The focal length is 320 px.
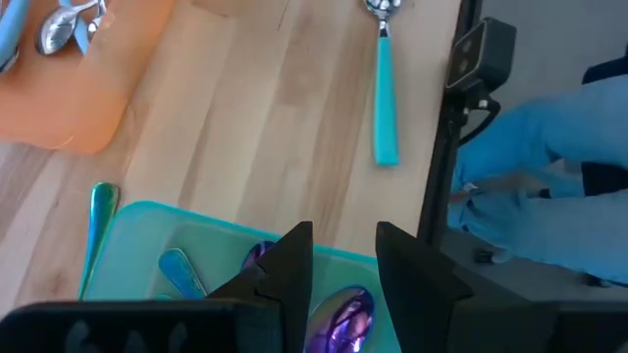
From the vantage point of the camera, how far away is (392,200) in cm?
25.9

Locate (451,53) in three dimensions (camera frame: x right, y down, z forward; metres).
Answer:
(0.115, -0.108, 0.269)

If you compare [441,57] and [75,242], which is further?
[441,57]

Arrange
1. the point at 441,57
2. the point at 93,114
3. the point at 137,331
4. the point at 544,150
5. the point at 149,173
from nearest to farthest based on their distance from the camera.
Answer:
the point at 137,331 < the point at 93,114 < the point at 149,173 < the point at 441,57 < the point at 544,150

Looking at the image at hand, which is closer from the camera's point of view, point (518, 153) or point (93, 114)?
point (93, 114)

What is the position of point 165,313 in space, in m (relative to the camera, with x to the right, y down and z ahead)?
(-0.017, 0.015, 0.035)

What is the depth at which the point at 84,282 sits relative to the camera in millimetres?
227

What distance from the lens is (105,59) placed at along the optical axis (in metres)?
0.205

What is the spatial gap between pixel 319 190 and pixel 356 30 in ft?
0.479

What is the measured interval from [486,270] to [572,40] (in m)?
0.935

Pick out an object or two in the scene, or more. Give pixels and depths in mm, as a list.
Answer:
- purple iridescent spoon bowl (342, 316): 234 mm

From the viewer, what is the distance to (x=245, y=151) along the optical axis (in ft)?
0.834

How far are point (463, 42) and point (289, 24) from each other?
5.72 inches

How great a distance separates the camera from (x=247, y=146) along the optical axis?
0.255 m

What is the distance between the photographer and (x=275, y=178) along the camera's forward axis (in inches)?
9.96

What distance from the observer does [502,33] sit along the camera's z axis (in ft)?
0.749

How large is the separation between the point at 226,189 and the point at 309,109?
9.4cm

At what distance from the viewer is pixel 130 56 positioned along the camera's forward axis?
0.766 ft
